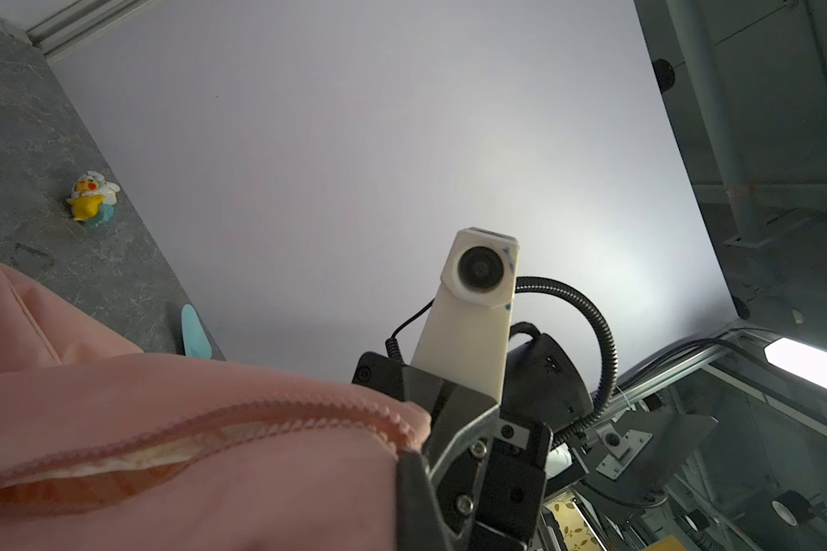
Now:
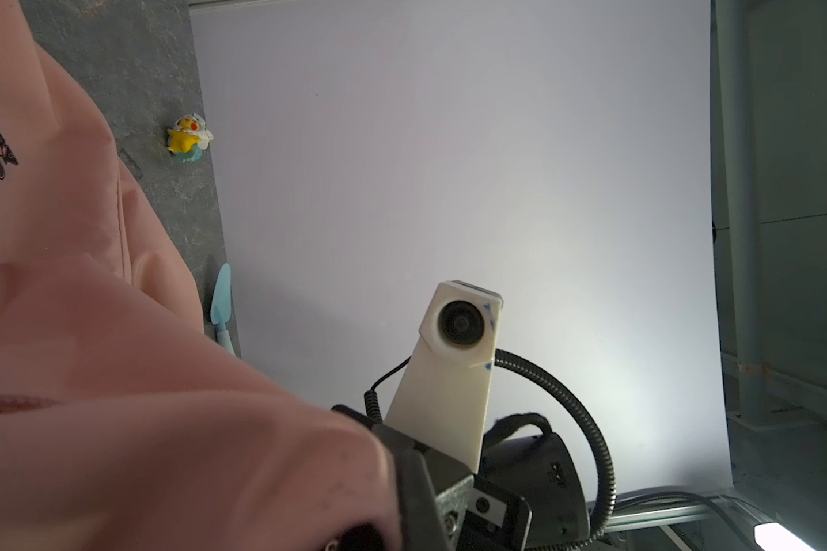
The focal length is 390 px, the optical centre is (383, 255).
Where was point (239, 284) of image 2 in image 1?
[214, 314]
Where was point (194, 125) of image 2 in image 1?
[93, 184]
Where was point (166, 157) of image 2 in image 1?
[76, 228]
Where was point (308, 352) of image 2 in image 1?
[304, 350]
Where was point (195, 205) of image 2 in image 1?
[132, 261]
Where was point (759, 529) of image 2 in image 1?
[769, 349]
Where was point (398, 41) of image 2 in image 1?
[278, 6]
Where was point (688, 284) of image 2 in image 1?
[647, 143]
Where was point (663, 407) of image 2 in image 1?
[655, 270]
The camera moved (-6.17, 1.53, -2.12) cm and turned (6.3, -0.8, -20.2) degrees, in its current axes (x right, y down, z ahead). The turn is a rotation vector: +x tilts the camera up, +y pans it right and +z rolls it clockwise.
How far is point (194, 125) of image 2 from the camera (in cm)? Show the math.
Same point in image 1: (93, 184)
Lens distortion: small, but non-square pixels can throw off triangulation
Depth ≈ 53.1 cm
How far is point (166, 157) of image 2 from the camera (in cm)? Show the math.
Same point in image 1: (76, 228)
Lens distortion: small
Corrected for the turn = (76, 228) rotated by (-6.3, 0.8, 20.2) degrees = (109, 169)
Disparity in x = 109 − 166 = -57 px
Pixels from centre = 109 − 383 = -274 px
Depth = (focal length × move right − pixels from centre × move ahead) ÷ disparity = (390 × (-6.17) − (-274) × (-2.12)) ÷ (-57) = (-2406.3 − 580.88) ÷ (-57) = -2987.18 ÷ (-57) = 52.4 cm
